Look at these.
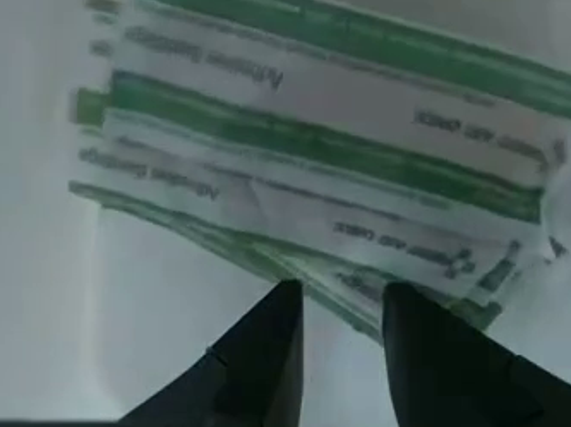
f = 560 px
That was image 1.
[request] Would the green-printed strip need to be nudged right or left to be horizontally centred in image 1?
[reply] Left
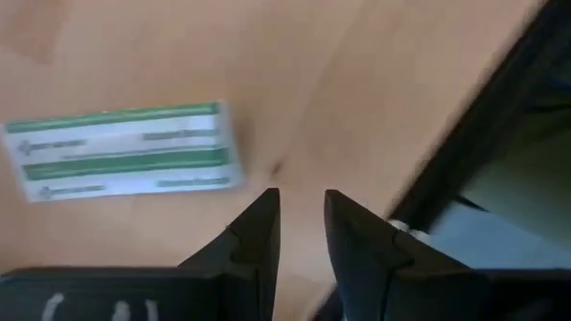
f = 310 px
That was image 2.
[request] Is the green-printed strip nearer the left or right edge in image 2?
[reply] Left
